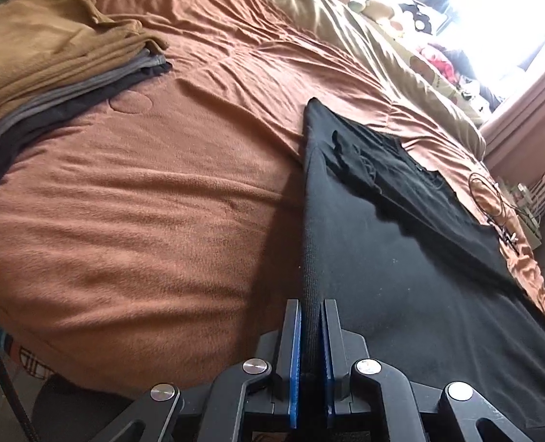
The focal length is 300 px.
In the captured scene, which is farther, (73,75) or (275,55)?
(275,55)

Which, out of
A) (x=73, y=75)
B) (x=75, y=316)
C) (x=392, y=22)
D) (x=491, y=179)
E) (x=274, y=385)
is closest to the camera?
(x=274, y=385)

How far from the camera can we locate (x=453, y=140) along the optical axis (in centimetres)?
101.5

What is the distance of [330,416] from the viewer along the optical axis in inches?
2.45

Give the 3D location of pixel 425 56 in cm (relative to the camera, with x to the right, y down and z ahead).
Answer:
(90.8, -103.3, 144.8)

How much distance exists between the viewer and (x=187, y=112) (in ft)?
1.109

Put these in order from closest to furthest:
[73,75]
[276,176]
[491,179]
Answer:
1. [73,75]
2. [276,176]
3. [491,179]

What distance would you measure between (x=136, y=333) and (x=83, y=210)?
10.2 cm

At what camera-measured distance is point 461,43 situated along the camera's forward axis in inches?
62.14

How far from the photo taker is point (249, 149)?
13.85 inches

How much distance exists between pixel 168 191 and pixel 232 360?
0.152 metres

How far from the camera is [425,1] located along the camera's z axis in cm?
134.4

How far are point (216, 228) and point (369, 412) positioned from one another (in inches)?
8.08

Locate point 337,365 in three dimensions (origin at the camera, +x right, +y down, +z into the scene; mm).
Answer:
(18, 42, 77)

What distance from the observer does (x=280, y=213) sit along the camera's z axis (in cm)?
30.3

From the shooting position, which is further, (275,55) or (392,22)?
(392,22)

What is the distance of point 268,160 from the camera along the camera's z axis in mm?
353

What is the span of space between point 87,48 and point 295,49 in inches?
25.27

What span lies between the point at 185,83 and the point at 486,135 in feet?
6.007

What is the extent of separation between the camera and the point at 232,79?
0.461m

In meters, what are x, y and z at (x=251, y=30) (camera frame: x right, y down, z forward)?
(-0.069, -0.499, 0.662)

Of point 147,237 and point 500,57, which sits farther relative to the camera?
point 500,57

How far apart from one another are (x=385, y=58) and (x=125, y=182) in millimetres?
1202
